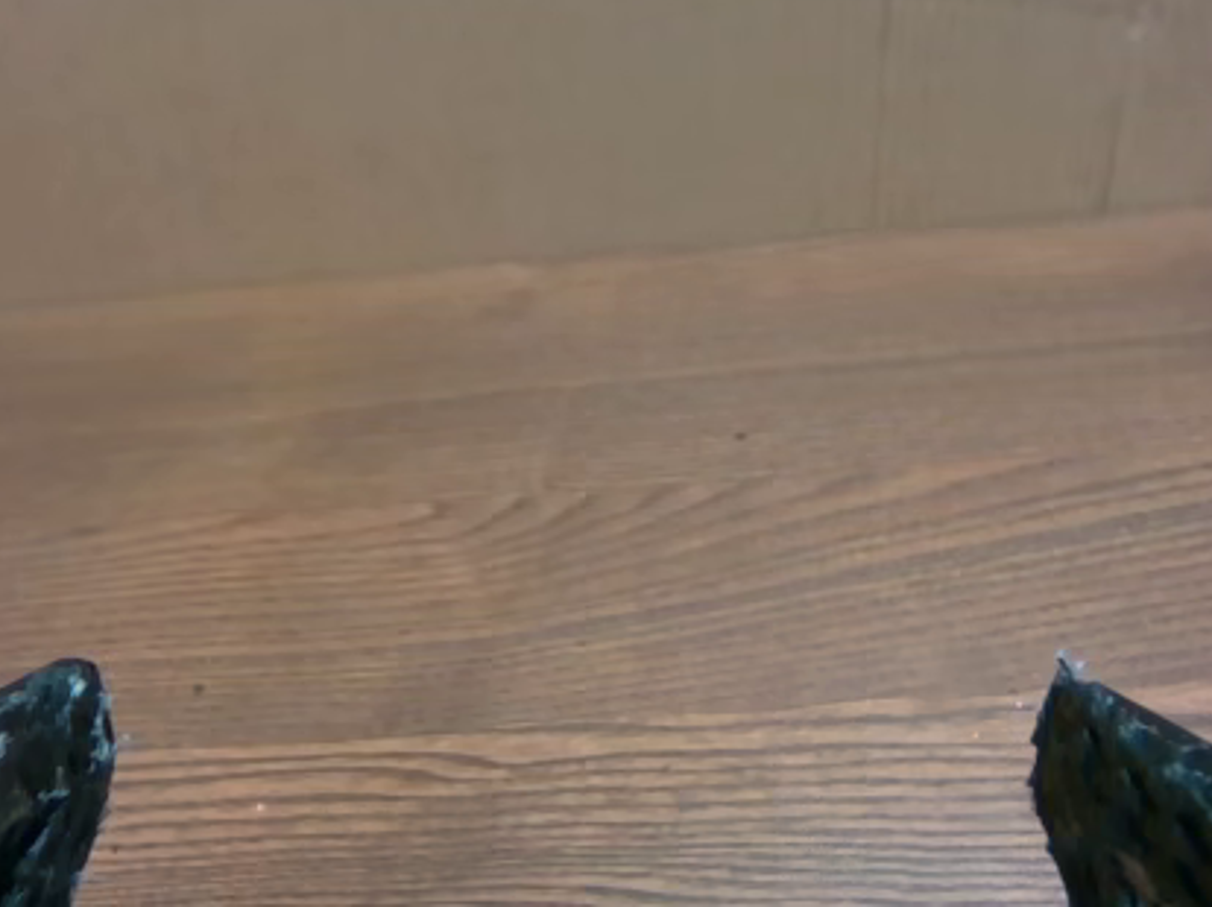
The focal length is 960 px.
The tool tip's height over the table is 0.167 m.
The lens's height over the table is 0.244 m.
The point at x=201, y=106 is 0.118 m above the table.
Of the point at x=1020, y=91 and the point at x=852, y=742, the point at x=852, y=742 is lower.
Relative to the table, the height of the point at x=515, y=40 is 0.138 m.
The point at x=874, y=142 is 0.057 m above the table.
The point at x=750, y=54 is 0.117 m above the table.
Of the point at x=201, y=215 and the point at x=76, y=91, the point at x=201, y=215 is lower.
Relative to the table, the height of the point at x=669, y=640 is 0.000 m.
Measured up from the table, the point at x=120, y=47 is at 0.157 m.
